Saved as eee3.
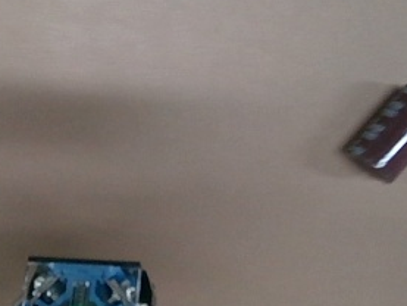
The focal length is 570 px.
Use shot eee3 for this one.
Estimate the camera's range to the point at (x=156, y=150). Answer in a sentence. From where the picture was taken, the point at (x=156, y=150) is about 32.6 centimetres away.
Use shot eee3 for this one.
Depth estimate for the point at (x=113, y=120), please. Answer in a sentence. The depth of the point at (x=113, y=120) is 31.9 centimetres.
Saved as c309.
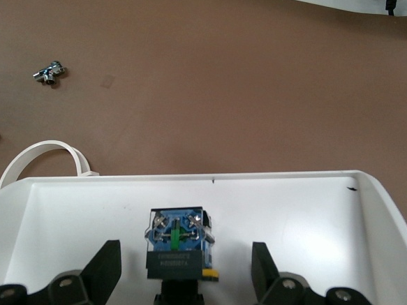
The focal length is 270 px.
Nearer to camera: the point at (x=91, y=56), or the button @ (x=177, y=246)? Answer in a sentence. For the point at (x=91, y=56) versus the button @ (x=177, y=246), closer to the camera is the button @ (x=177, y=246).
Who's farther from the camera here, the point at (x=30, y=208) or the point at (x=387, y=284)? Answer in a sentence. Between the point at (x=387, y=284) and the point at (x=30, y=208), the one that lies farther from the camera is the point at (x=30, y=208).
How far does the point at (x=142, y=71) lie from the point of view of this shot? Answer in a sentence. The distance from the camera to the point at (x=142, y=71) comes out to 51.3 centimetres.
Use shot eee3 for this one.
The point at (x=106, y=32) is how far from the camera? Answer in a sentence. By my estimate, the point at (x=106, y=32) is 31.0 centimetres from the camera.
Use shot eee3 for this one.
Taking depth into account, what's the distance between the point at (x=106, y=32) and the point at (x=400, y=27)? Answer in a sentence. The distance of the point at (x=106, y=32) from the point at (x=400, y=27) is about 16.7 centimetres.
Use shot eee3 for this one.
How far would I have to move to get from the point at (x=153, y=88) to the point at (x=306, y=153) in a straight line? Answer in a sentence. The 3D distance between the point at (x=153, y=88) and the point at (x=306, y=153) comes to 9.7 centimetres.
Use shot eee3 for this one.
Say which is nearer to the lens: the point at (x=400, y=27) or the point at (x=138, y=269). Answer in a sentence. The point at (x=400, y=27) and the point at (x=138, y=269) differ in depth, and the closer of them is the point at (x=138, y=269).
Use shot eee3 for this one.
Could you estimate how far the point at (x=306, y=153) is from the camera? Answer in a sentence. The depth of the point at (x=306, y=153) is 34.3 centimetres.
